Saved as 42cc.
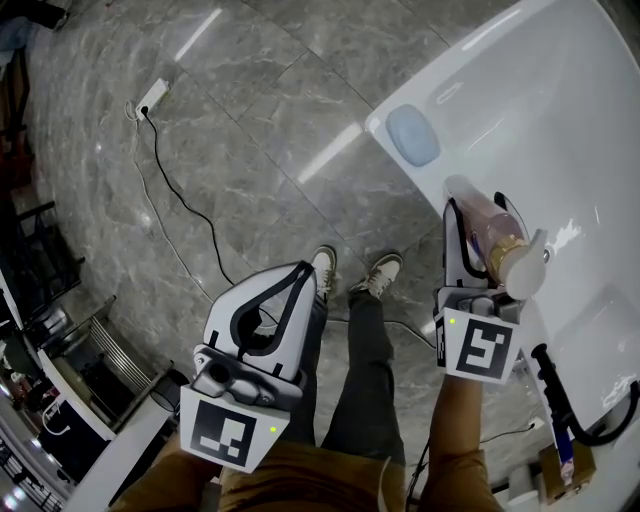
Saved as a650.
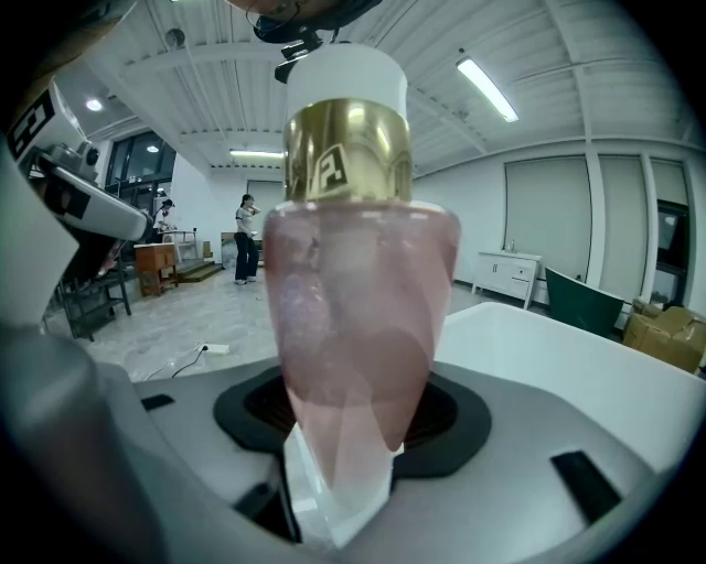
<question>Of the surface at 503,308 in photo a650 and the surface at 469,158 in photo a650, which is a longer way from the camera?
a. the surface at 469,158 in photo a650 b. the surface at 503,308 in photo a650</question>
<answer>a. the surface at 469,158 in photo a650</answer>
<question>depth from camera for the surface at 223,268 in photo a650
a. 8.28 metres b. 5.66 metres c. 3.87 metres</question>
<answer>c. 3.87 metres</answer>
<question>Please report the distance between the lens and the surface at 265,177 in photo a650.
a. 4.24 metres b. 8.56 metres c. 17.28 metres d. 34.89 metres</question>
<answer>a. 4.24 metres</answer>
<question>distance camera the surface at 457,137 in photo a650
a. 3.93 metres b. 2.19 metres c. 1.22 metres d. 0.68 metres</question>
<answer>b. 2.19 metres</answer>
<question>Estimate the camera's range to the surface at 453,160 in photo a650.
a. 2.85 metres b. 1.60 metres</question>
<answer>a. 2.85 metres</answer>
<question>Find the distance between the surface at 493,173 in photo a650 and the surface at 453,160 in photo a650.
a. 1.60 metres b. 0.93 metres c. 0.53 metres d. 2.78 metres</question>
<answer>b. 0.93 metres</answer>
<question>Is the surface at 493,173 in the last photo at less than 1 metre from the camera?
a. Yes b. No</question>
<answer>b. No</answer>
